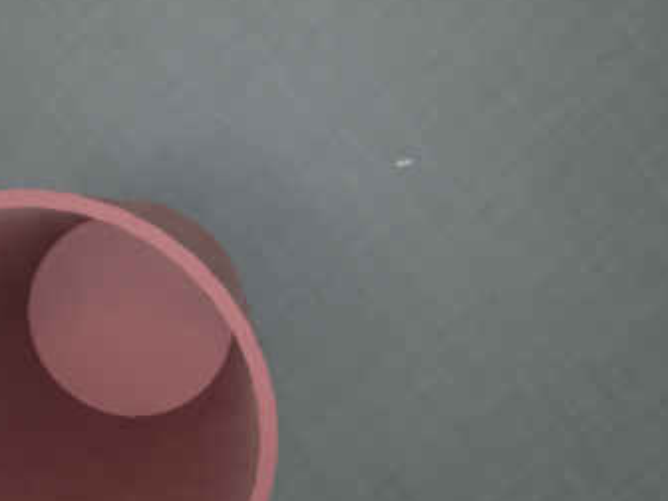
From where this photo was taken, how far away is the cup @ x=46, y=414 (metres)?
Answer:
0.245
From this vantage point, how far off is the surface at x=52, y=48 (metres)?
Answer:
0.247
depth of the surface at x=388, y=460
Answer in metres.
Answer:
0.267
